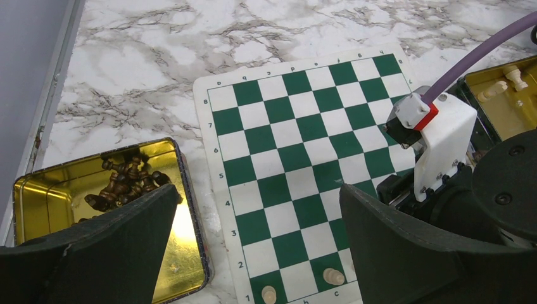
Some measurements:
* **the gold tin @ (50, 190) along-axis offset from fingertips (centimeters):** 9.5
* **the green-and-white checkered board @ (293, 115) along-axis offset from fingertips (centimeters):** 21.1
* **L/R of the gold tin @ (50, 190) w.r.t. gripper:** left
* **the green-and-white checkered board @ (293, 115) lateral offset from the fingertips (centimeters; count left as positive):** -4.1
